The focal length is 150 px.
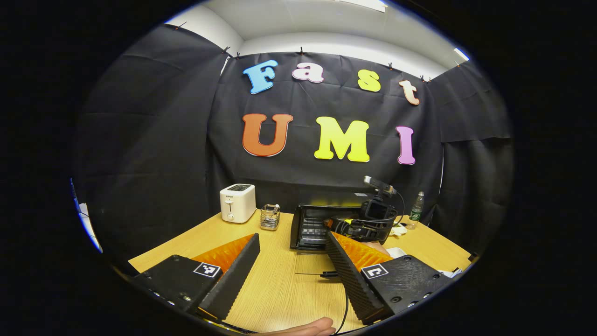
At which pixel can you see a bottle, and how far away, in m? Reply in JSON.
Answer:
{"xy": [416, 210], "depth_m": 0.480}

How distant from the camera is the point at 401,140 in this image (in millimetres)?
738

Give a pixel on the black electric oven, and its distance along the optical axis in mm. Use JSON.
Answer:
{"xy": [309, 227], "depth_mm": 507}

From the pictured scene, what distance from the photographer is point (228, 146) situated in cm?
80.7

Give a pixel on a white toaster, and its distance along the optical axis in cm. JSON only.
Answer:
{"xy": [238, 201], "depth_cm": 54.2}

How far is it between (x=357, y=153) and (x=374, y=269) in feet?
2.634

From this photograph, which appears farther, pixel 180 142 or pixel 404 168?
pixel 404 168

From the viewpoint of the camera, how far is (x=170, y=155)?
22.19 inches

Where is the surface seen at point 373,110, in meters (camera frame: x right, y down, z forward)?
(0.490, -0.440, 0.779)

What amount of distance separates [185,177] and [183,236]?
43.8 cm

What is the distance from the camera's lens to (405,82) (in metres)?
0.718

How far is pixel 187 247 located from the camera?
1.037 feet

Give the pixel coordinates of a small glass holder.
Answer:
(270,216)

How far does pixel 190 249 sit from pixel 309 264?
367 millimetres

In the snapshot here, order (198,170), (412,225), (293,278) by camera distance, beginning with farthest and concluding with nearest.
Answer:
(198,170)
(412,225)
(293,278)

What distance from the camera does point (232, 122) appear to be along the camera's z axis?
80.2cm

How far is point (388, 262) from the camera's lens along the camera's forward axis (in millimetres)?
65

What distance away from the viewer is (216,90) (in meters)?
0.749

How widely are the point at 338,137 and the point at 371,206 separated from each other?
56.1 centimetres

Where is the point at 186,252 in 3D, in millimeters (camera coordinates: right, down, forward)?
(-329, 275, 289)

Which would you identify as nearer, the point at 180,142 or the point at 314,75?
the point at 180,142
